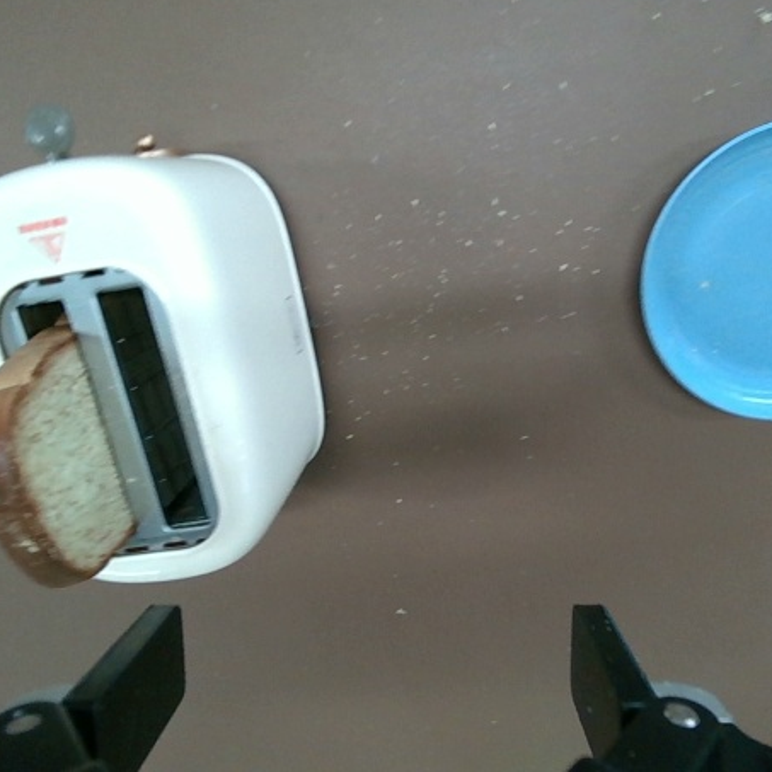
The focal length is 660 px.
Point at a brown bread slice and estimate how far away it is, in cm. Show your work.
Location: (38, 457)
Opposite edges: (7, 360), (77, 581)
Size in pixels = sqrt((77 - 7)^2 + (581 - 360)^2) = 232 px
Physical size ≈ 10.3 cm
Depth = focal length * physical size / size in pixels = 660 * 10.3 / 232 = 29.3 cm
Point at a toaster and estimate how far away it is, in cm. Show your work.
Location: (164, 259)
Opposite edges: (94, 158), (198, 573)
Size in pixels = sqrt((198 - 94)^2 + (573 - 158)^2) = 428 px
Physical size ≈ 21.3 cm
Depth = focal length * physical size / size in pixels = 660 * 21.3 / 428 = 32.8 cm
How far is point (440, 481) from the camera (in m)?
0.51
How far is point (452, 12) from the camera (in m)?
0.41
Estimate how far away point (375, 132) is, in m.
0.44
